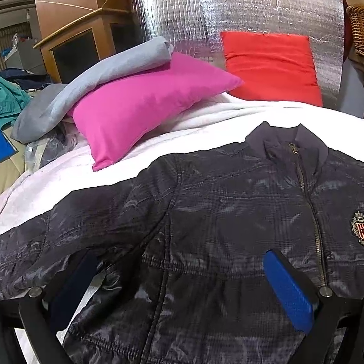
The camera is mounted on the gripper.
Operator: Which one is closer up, the point at x=273, y=199 or the white blanket near x=210, y=120?
Robot: point at x=273, y=199
Operator: Which one is closer up, the point at x=289, y=225 or the pink pillow near x=146, y=101?
Robot: point at x=289, y=225
Operator: Which one is closer up, the point at x=319, y=163 or the point at x=96, y=340?
Robot: point at x=96, y=340
Operator: What's the camera depth reading for the point at x=338, y=180? (Unit: millimeters) A rough figure will do. Just the number.
Robot: 244
Operator: Report the point-to-point distance between the point at x=289, y=225 and the pink pillow near x=146, y=101. (Unit: millimeters) A rough figure will do. Just the number.
Robot: 347
Operator: At what distance from the camera does the point at x=219, y=187 appear? (Unit: millimeters) A rough figure will do. Just the number.
Robot: 272
Operator: What's the camera depth reading for the point at x=200, y=190? (Unit: millimeters) A rough figure will do. Just the number.
Robot: 269
